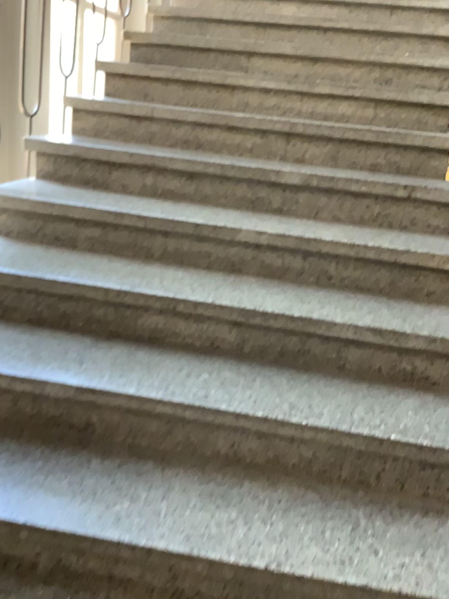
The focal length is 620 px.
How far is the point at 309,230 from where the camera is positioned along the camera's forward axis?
200 centimetres

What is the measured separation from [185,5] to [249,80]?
0.95m

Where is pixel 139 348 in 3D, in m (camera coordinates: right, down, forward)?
(-0.25, 0.14, 1.79)

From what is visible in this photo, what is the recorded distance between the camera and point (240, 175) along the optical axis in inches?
88.2

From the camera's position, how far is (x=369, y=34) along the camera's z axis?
3165 mm

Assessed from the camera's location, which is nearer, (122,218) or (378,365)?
(378,365)

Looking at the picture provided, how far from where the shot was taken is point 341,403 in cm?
159

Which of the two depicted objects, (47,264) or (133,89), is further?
(133,89)

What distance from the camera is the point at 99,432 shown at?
1551 mm

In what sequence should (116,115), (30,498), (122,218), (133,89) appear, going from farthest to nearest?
(133,89) → (116,115) → (122,218) → (30,498)

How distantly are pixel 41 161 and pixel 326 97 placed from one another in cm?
126

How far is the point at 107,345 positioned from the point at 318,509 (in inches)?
29.2

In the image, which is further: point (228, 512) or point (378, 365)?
point (378, 365)

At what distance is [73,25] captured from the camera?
2.69m

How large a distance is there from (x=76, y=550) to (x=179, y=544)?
21cm

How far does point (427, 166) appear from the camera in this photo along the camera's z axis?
2.34m

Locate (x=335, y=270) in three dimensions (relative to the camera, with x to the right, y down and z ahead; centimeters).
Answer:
(35, -9, 195)

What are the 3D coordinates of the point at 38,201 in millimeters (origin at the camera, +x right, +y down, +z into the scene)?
(-629, -331, 2074)

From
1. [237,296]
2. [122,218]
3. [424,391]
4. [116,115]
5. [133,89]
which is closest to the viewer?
[424,391]

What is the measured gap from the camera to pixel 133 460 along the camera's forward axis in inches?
59.8

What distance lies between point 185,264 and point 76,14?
4.65ft

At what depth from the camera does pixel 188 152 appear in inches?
96.2

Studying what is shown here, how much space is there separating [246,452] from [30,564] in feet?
1.75
